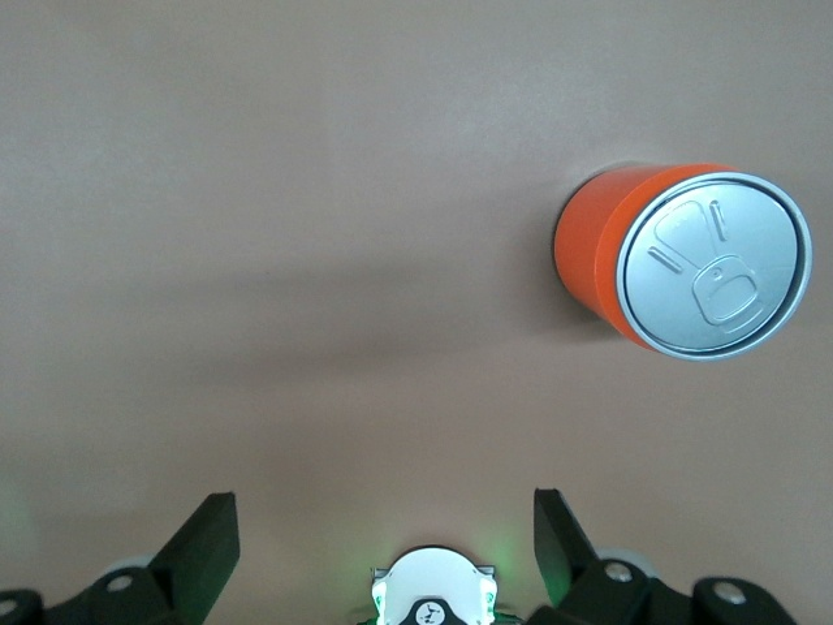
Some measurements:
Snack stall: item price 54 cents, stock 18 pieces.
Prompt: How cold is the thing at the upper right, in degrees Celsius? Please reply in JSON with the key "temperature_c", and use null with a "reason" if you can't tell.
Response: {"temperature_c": null, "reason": "The photo can't show how cold it is."}

Prompt: how much further forward from the gripper tips to the orange can @ 677,261
Response: approx. 265mm

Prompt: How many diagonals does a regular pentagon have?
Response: Five

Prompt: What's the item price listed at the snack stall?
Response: 54 cents

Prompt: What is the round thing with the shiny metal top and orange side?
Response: A drink can

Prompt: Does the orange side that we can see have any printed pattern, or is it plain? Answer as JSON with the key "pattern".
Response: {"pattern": "plain"}

